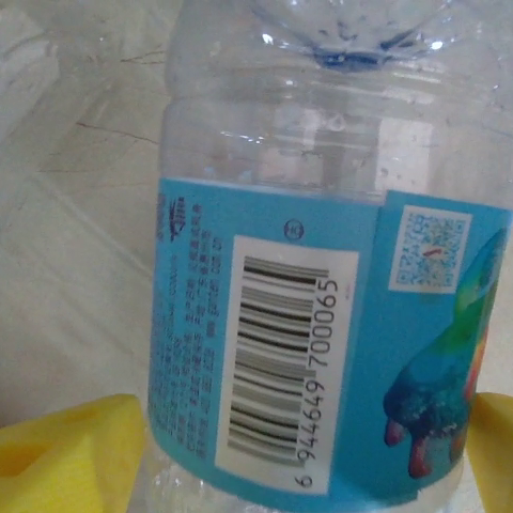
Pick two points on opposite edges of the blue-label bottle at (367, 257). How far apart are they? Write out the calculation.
Physical size ≈ 5.9 cm
Edge pixels: (157, 248), (501, 263)
Apparent size = √((501 − 157)² + (263 − 248)²) = 344 px
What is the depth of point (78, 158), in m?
0.113
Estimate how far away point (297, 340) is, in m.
0.061
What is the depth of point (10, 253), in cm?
11.5
